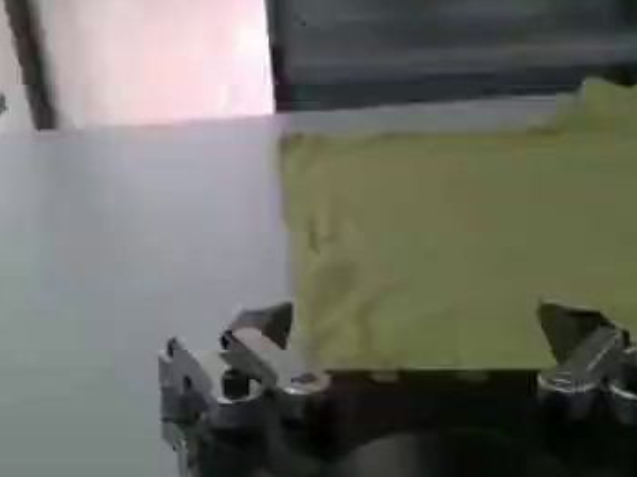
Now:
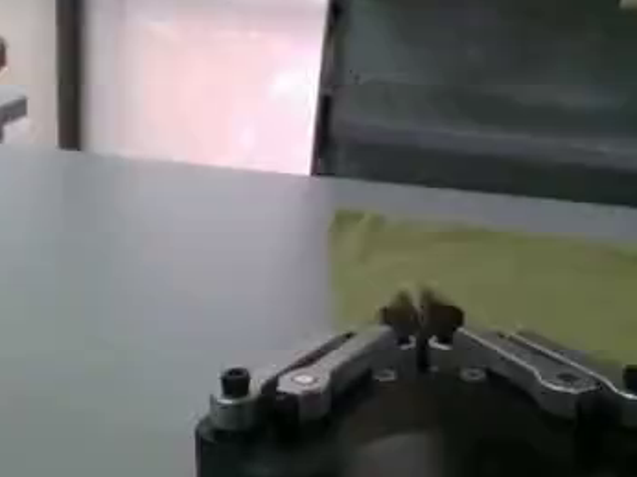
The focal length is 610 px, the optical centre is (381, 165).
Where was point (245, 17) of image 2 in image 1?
out of view
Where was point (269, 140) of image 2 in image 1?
[239, 94]
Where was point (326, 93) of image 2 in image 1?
[275, 43]
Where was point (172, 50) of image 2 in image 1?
[125, 27]
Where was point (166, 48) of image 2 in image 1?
[119, 26]
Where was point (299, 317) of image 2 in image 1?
[258, 216]
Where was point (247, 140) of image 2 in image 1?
[214, 100]
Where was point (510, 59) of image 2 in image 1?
out of view
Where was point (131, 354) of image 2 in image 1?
[138, 256]
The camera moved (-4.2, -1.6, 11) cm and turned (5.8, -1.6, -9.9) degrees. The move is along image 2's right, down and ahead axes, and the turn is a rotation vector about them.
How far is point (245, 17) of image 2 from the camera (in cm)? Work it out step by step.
Match in image 1: out of view, so can't triangulate
Estimated depth ≈ 161.4 cm
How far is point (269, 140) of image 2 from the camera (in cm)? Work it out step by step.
Match in image 1: (239, 94)
Lens distortion: small
Corrected for the turn = (239, 94) rotated by (-5.8, 1.6, 9.9) degrees = (267, 134)
Disparity in y = 134 - 140 = -6 px, too small to triangulate
Estimated depth ≈ 170.8 cm
